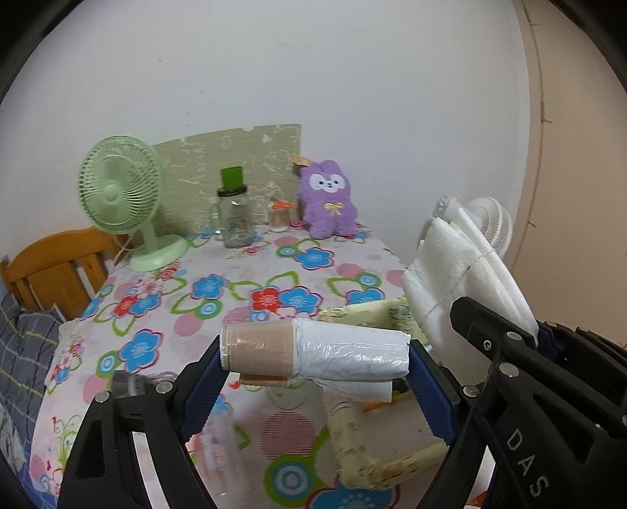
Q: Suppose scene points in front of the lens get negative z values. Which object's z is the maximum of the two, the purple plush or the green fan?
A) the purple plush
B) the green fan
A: B
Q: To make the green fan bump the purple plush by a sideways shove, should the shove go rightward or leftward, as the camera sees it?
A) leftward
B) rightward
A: B
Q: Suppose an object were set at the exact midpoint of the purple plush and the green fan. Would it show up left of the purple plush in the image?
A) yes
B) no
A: A
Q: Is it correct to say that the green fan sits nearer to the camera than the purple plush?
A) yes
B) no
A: A
